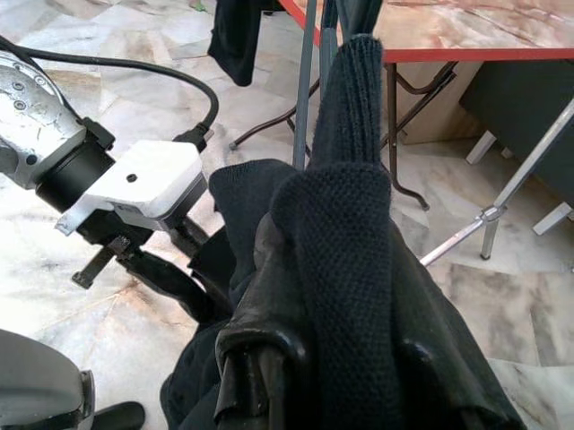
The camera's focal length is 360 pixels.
Input: In this picture, how far from the camera is point (x=487, y=224)?
A) 1980 mm
B) 989 mm
Output: B)
Input: Estimate depth: point (x=526, y=390).
A) 497 mm
B) 129 mm
C) 975 mm
D) 253 mm
Output: C)
Input: In terms of distance from the camera, does point (x=104, y=185) exceed point (x=113, y=406)?
A) Yes
B) No
Output: B)
Input: Give the depth of point (x=527, y=290) relative to the camera.
A) 1195 mm
B) 419 mm
C) 707 mm
Output: A)
Input: Which one is farther, camera-wise: point (x=326, y=406) or point (x=14, y=350)?
A) point (x=326, y=406)
B) point (x=14, y=350)
Output: B)
Input: Please compute the straight-line distance between point (x=14, y=350) and point (x=526, y=390).
A) 2212 mm
B) 1166 mm
Output: B)
Input: Distance from point (x=113, y=406) to point (x=104, y=185)?
A) 749 mm
B) 1524 mm
C) 368 mm
D) 3102 mm
Output: A)
